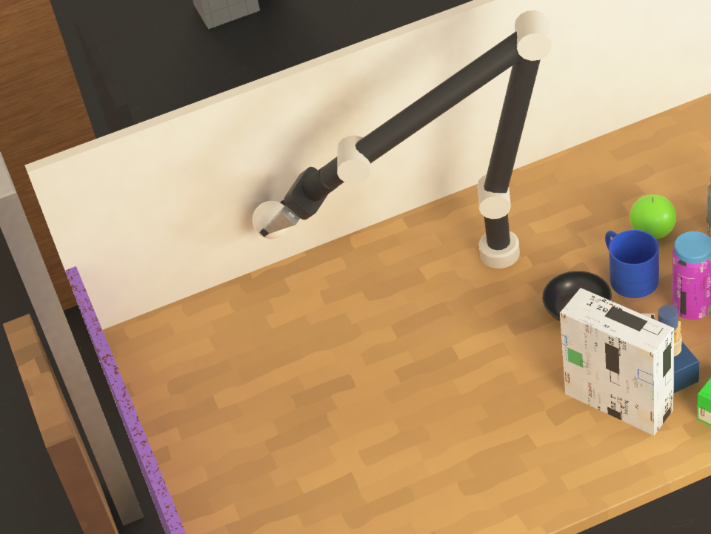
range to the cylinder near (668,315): 8.4 feet.
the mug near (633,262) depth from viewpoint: 9.3 feet.
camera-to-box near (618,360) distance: 8.2 feet.
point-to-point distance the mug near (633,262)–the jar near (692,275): 0.7 feet.
